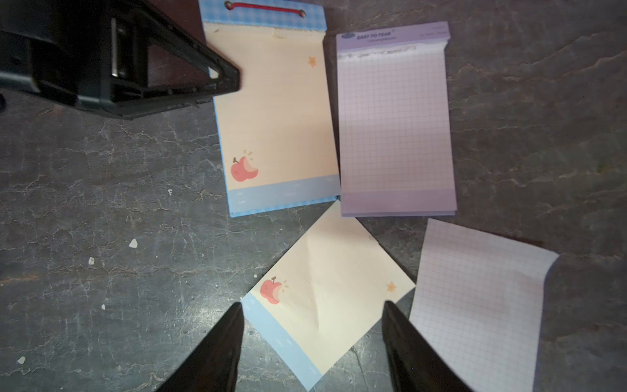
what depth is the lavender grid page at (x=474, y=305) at The depth is 17.3 cm.
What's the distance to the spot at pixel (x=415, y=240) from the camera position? The depth is 18.4 cm.
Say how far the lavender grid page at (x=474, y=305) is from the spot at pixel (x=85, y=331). The distance is about 35.3 cm.
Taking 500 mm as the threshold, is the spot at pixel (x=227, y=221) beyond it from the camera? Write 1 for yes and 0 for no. 0
